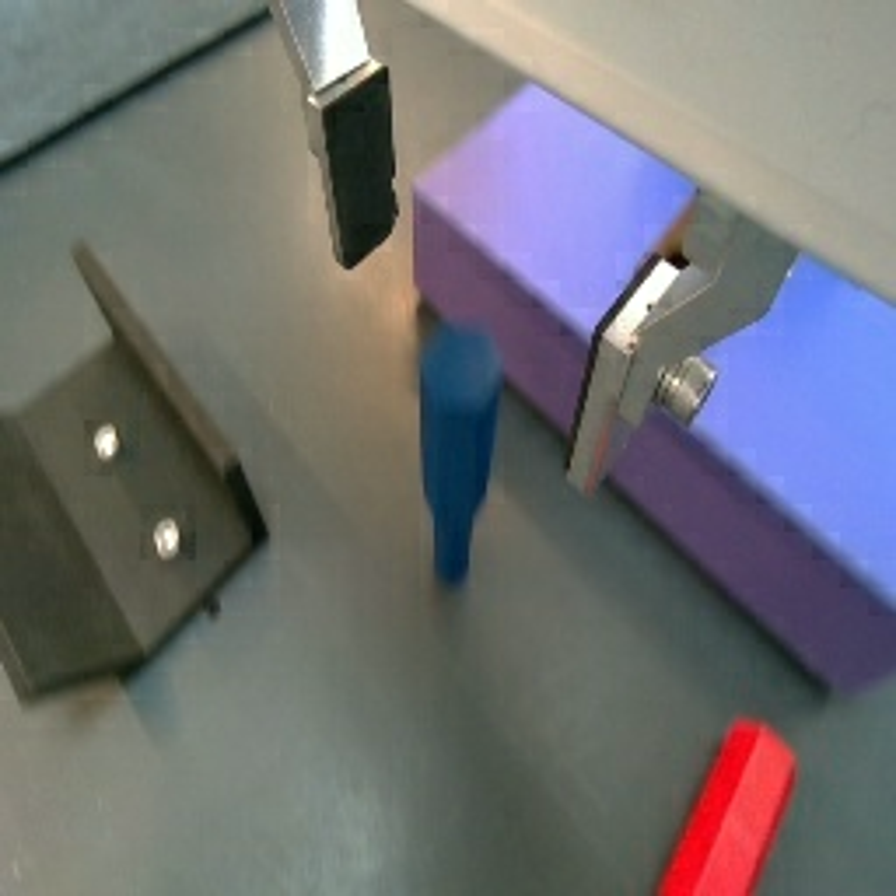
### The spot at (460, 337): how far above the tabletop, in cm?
9.9

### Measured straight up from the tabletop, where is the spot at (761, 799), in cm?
2.0

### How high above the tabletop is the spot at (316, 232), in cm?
0.0

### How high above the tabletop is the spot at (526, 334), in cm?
3.3

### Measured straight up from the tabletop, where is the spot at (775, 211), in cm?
17.1

